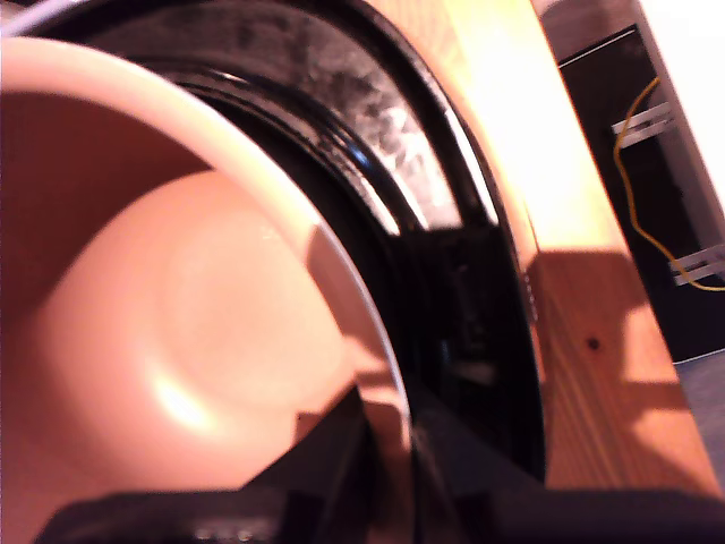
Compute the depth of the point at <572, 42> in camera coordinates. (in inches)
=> 38.1 in
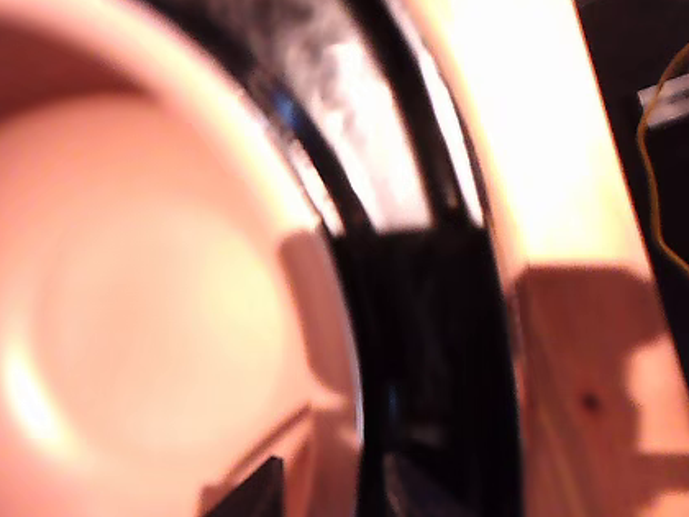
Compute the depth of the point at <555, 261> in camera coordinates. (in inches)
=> 12.0 in
